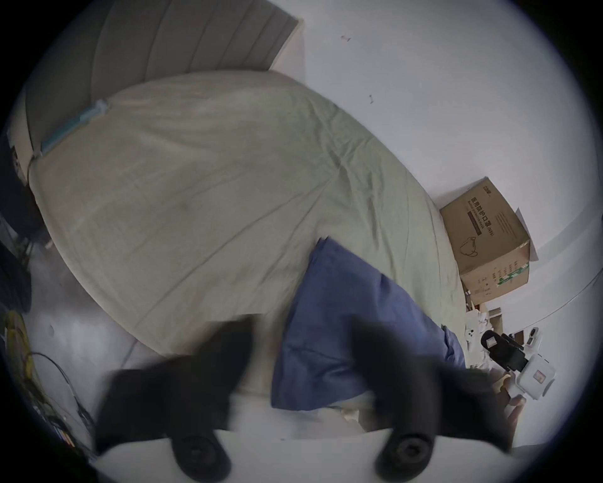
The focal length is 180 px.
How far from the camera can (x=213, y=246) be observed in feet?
0.532

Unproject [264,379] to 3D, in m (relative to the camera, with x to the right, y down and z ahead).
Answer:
(-0.033, 0.124, 0.128)

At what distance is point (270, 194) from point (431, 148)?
3.793 ft

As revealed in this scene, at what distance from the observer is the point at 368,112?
0.811m

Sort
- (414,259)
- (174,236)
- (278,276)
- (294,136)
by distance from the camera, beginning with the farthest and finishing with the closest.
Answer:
(414,259)
(294,136)
(278,276)
(174,236)

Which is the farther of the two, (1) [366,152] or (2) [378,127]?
(2) [378,127]

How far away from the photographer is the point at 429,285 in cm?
39.3

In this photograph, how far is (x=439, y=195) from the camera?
1023mm

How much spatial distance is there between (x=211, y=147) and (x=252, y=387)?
0.979 ft

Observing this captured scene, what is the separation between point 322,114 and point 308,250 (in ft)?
1.918

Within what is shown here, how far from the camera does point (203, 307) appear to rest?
13.3 centimetres

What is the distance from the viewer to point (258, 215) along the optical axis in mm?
209

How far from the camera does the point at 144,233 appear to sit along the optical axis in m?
0.126

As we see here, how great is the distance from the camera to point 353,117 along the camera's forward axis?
85.8 centimetres

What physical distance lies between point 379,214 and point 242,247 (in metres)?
0.325

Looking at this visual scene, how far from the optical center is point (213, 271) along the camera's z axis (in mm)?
152

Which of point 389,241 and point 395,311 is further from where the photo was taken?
point 389,241

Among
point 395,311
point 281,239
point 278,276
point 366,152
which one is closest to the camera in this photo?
point 278,276

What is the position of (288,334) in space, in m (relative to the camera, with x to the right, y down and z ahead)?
(-0.013, 0.088, 0.157)

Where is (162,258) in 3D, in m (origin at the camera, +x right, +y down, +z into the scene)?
(-0.125, 0.014, 0.129)

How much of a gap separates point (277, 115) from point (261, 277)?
399 mm

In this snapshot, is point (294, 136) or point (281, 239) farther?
point (294, 136)

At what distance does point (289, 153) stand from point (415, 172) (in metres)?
1.070
